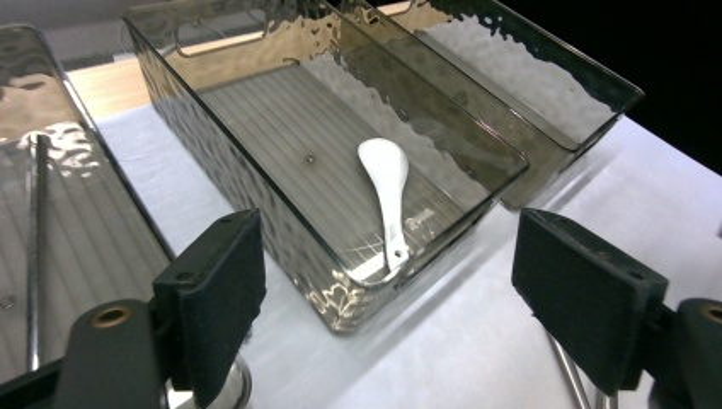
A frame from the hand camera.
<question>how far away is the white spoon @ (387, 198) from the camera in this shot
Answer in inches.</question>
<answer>Close to 11.1 inches.</answer>
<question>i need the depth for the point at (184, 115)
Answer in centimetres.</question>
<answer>25.0 centimetres or so.</answer>
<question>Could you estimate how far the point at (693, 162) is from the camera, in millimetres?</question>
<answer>Estimated at 418 millimetres.</answer>
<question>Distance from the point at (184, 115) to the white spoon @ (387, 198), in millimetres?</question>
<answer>Approximately 154 millimetres.</answer>
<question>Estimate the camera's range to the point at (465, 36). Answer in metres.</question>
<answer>It's 0.440 metres away.</answer>
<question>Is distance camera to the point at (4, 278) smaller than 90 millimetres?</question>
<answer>No</answer>
